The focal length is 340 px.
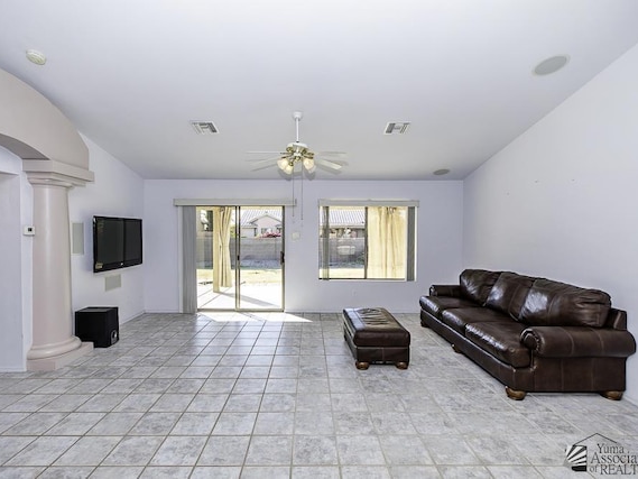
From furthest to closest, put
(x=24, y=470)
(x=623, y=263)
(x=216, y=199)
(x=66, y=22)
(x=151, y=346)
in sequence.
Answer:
(x=216, y=199), (x=151, y=346), (x=623, y=263), (x=66, y=22), (x=24, y=470)

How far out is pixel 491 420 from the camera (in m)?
2.82

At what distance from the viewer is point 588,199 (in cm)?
362

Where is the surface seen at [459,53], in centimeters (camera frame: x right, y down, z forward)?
(124, -165, 307)

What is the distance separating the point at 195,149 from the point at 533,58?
13.9ft

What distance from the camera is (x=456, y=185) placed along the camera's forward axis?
6624 mm

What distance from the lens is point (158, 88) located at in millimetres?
3529

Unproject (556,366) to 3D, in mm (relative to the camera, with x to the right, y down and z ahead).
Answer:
(2146, 1146, 3152)

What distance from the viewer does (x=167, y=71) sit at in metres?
3.27

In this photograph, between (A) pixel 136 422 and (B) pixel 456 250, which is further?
(B) pixel 456 250

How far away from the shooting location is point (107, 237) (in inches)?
192

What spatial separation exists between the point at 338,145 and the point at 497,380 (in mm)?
3468

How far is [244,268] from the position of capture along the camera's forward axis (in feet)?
21.7

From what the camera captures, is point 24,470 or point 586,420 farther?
point 586,420

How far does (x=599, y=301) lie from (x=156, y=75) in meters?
4.71

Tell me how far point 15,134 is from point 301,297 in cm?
472

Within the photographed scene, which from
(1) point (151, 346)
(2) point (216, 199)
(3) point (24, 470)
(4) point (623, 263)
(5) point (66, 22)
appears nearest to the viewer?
(3) point (24, 470)

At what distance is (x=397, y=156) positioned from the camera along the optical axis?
5.36m

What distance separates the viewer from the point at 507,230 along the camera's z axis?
16.8 ft

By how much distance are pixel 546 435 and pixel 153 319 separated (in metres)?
5.76

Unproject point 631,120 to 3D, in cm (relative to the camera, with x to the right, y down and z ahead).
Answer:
(278, -106, 311)

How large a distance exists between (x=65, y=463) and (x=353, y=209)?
5.47 meters

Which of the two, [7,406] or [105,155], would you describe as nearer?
[7,406]
